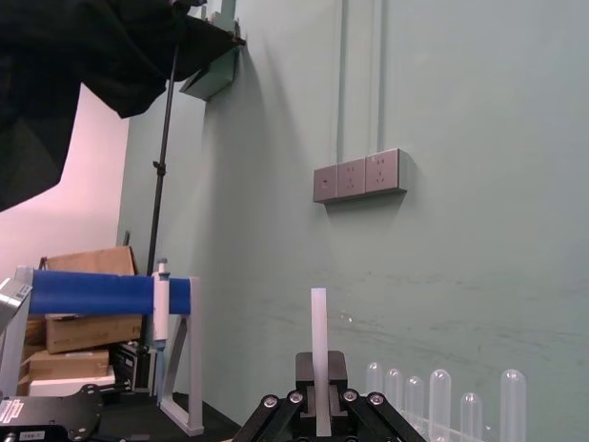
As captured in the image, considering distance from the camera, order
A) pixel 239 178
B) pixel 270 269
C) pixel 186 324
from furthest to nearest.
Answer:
pixel 239 178, pixel 270 269, pixel 186 324

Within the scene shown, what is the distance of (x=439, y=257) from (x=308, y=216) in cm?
40.6

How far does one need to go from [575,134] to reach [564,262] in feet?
0.65

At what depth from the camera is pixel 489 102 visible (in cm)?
68.8

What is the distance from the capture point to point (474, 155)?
0.70m

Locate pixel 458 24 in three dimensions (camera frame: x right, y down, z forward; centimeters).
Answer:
(33.2, -39.7, 75.8)

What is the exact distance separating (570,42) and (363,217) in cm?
48.6

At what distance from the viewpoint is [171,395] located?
76.3 centimetres

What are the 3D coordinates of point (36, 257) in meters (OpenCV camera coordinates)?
(-1.513, 0.216, 2.185)

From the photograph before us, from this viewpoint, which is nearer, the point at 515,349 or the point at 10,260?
the point at 515,349

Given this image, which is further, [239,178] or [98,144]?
[98,144]

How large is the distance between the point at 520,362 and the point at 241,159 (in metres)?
1.05

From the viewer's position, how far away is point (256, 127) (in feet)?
4.28

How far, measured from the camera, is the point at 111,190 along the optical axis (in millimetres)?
2458

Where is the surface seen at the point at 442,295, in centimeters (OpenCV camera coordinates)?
(28.2, 14.3, 70.7)

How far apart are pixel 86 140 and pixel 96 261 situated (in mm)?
1024

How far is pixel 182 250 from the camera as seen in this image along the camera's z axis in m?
1.65

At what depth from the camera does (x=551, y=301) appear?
0.57m

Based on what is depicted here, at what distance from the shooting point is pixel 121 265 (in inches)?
69.53

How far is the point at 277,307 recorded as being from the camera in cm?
108.6

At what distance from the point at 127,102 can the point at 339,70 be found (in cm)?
72.5

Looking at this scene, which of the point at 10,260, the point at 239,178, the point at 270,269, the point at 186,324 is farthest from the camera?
the point at 10,260

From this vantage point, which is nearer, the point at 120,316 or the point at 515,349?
the point at 515,349
